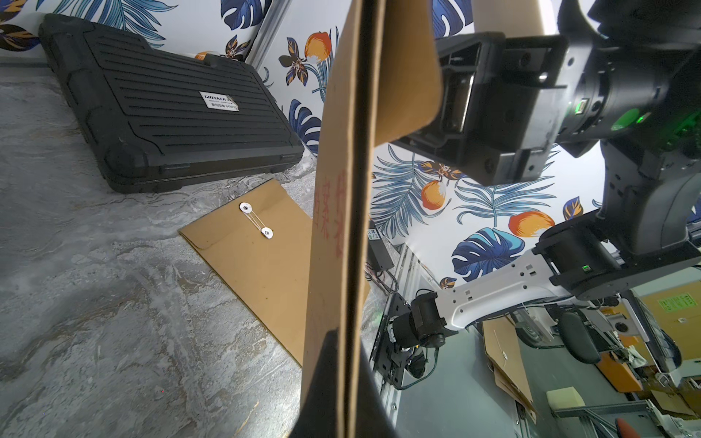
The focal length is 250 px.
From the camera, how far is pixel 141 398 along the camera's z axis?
271mm

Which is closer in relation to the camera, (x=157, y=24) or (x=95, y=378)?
(x=95, y=378)

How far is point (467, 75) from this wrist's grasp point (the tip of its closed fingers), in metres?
0.149

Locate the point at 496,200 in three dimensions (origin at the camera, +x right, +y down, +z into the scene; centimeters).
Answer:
(41.5, -1.8, 67.1)

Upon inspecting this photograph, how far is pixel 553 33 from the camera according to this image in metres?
0.135

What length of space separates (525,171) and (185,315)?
1.351 feet

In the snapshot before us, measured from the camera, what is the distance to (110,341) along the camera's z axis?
0.278 meters

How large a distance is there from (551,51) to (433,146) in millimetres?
71

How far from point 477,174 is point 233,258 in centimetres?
39.6

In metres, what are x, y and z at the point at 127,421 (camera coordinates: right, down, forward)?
(-0.228, 0.210, 0.257)

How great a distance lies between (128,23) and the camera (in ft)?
1.524

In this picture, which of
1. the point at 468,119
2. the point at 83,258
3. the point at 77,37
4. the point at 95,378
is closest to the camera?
the point at 468,119

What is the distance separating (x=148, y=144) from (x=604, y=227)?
2.033ft

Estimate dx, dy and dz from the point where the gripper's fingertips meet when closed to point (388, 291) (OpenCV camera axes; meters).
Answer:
(0.114, 0.157, 0.553)

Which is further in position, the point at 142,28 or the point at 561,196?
the point at 561,196

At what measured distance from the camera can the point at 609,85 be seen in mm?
158

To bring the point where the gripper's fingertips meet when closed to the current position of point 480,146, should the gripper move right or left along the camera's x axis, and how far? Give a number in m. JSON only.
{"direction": "right", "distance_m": 0.087}

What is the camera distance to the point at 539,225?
2.138 feet

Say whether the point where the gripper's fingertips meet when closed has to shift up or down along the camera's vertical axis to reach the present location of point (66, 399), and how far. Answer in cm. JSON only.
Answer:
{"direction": "down", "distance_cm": 12.6}

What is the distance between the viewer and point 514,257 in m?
0.712

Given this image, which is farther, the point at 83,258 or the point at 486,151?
the point at 83,258

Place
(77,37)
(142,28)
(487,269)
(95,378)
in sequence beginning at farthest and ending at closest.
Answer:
(487,269)
(142,28)
(77,37)
(95,378)

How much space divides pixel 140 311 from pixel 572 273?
23.08 inches

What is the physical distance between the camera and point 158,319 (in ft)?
1.034

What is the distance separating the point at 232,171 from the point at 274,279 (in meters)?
0.209

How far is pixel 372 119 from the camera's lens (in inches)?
2.62

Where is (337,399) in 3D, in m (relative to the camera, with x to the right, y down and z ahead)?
(-0.002, 0.046, 0.062)
